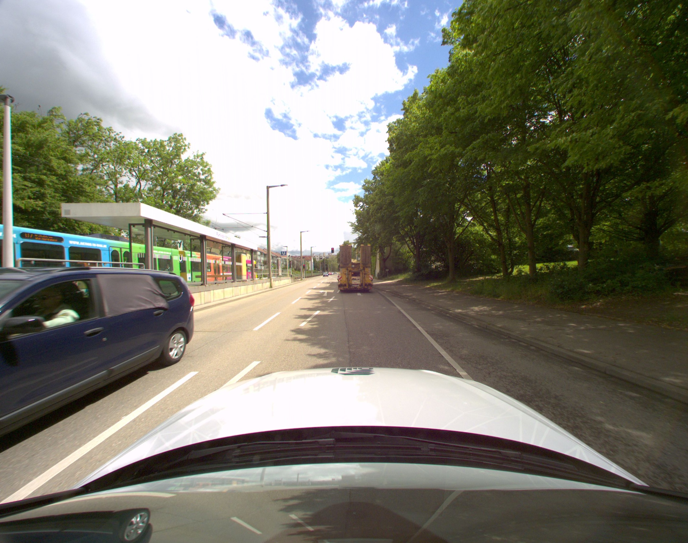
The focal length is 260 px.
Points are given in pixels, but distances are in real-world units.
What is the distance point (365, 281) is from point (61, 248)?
54.8ft

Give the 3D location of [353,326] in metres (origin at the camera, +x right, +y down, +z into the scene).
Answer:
(0.14, 1.58, 7.28)

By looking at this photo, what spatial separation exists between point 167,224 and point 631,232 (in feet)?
83.5

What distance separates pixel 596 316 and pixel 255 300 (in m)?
13.9

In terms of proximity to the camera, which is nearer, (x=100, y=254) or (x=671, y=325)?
(x=671, y=325)

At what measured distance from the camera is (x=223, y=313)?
9.72 m

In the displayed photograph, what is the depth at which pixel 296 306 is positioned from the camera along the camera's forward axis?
38.5 ft

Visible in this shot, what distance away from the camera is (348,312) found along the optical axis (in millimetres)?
9739

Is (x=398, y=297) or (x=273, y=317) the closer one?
(x=273, y=317)

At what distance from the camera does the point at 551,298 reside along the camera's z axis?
8764 millimetres

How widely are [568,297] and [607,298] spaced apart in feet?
3.22

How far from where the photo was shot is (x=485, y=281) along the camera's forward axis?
13.6m

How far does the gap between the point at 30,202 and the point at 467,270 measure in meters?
30.1

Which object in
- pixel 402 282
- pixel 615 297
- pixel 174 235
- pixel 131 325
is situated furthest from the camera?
pixel 402 282

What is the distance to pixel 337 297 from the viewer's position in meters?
16.0

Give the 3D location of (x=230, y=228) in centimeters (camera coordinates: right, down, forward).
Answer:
(-1095, -382, 2386)

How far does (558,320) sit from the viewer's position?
21.8 feet

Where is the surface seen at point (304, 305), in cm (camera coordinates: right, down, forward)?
(-208, 165, 1200)

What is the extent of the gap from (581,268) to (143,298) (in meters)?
12.3

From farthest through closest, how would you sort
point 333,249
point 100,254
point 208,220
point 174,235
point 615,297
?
1. point 333,249
2. point 208,220
3. point 100,254
4. point 174,235
5. point 615,297

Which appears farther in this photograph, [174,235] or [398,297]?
[398,297]

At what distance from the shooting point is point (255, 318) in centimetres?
881

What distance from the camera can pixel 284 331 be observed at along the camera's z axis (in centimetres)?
675
